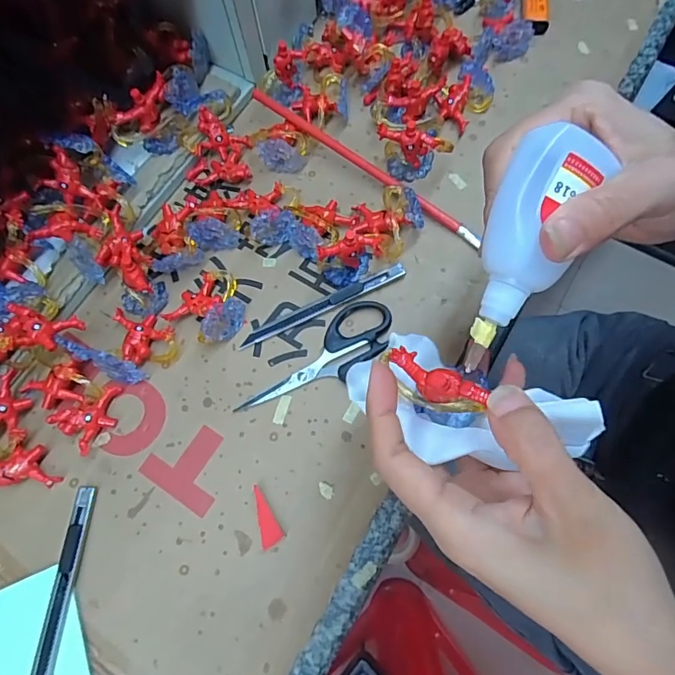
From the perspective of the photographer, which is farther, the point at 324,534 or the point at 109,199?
the point at 109,199

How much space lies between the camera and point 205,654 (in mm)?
280

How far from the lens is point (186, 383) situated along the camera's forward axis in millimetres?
341

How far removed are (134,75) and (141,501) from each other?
33.4cm

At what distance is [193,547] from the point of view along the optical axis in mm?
301

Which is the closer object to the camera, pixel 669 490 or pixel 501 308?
pixel 501 308

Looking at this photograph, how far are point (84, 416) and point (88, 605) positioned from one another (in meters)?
0.12

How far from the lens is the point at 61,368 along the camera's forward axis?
0.33 m

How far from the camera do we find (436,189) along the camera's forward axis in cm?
37.8

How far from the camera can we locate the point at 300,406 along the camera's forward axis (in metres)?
0.33

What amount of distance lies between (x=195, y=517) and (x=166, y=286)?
0.18 m

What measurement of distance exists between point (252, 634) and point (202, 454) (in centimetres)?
11.5

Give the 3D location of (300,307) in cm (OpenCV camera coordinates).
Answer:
(-2.8, -2.3, 35.4)

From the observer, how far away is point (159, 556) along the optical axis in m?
0.30

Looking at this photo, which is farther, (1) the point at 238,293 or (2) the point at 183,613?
(1) the point at 238,293

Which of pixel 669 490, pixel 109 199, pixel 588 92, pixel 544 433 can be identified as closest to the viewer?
pixel 544 433

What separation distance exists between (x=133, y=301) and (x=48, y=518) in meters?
0.16

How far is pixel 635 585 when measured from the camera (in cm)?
15.6

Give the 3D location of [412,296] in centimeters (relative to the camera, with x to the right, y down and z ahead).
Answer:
(5.6, -3.1, 34.9)

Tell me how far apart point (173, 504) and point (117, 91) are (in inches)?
12.73

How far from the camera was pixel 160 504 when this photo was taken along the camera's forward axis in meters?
0.31

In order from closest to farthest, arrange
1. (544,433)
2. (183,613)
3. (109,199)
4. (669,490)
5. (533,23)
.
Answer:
(544,433), (183,613), (669,490), (109,199), (533,23)

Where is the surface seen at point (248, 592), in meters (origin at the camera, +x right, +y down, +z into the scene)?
(-0.056, 0.160, 0.290)
